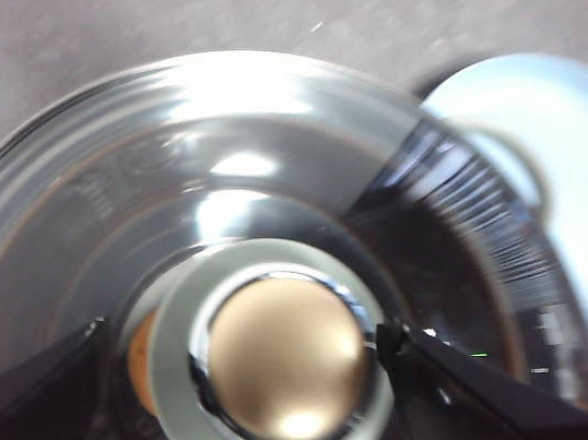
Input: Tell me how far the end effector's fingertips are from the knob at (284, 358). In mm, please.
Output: Around 21 mm, I'd say.
